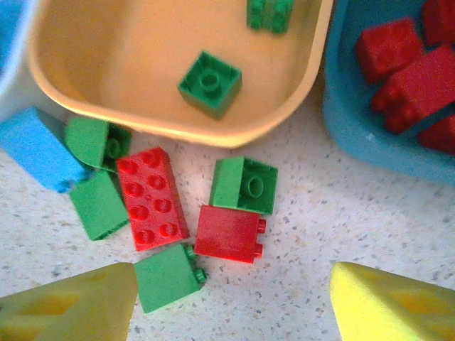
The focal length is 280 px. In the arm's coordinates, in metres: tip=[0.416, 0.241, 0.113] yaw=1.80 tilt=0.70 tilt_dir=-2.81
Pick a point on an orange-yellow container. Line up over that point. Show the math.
Orange-yellow container: at (111, 60)
Where the gripper would land: (243, 260)
Offset right in the picture: about -0.099 m
Offset up in the picture: about 0.148 m
Picture right, in the arm's axes = (cos(yaw), sin(yaw)) = (cos(1.80), sin(1.80)) = (-0.227, 0.974)
Picture up, in the arm's axes = (-sin(yaw), cos(yaw)) = (-0.974, -0.227)
Move = offset right * picture right + offset up * picture up = -0.099 * (-0.227, 0.974) + 0.148 * (-0.974, -0.227) = (-0.122, -0.130) m
Target = tip + move = (0.416, 0.241) + (-0.122, -0.130) = (0.294, 0.111) m
Distance to move = sqrt((-0.122)^2 + (-0.130)^2) = 0.178 m
Lined up before moving (within 0.02 m)? 0.178 >= 0.02, so no
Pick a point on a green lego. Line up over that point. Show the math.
Green lego: at (244, 185)
Where the gripper would land: (243, 260)
Offset right in the picture: about 0.002 m
Offset up in the picture: about 0.045 m
Picture right, in the arm's axes = (cos(yaw), sin(yaw)) = (cos(1.80), sin(1.80)) = (-0.227, 0.974)
Picture up, in the arm's axes = (-sin(yaw), cos(yaw)) = (-0.974, -0.227)
Move = offset right * picture right + offset up * picture up = 0.002 * (-0.227, 0.974) + 0.045 * (-0.974, -0.227) = (-0.044, -0.008) m
Target = tip + move = (0.416, 0.241) + (-0.044, -0.008) = (0.372, 0.233) m
Distance to move = sqrt((-0.044)^2 + (-0.008)^2) = 0.045 m
Lined up before moving (within 0.02 m)? 0.045 >= 0.02, so no
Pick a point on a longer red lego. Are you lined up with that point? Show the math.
Longer red lego: at (421, 89)
Where the gripper would land: (243, 260)
Offset right in the picture: about 0.108 m
Offset up in the picture: about 0.097 m
Picture right, in the arm's axes = (cos(yaw), sin(yaw)) = (cos(1.80), sin(1.80)) = (-0.227, 0.974)
Picture up, in the arm's axes = (-sin(yaw), cos(yaw)) = (-0.974, -0.227)
Move = offset right * picture right + offset up * picture up = 0.108 * (-0.227, 0.974) + 0.097 * (-0.974, -0.227) = (-0.119, 0.083) m
Target = tip + move = (0.416, 0.241) + (-0.119, 0.083) = (0.297, 0.324) m
Distance to move = sqrt((-0.119)^2 + 0.083^2) = 0.145 m
Lined up (within 0.02 m)? 0.145 >= 0.02, so no
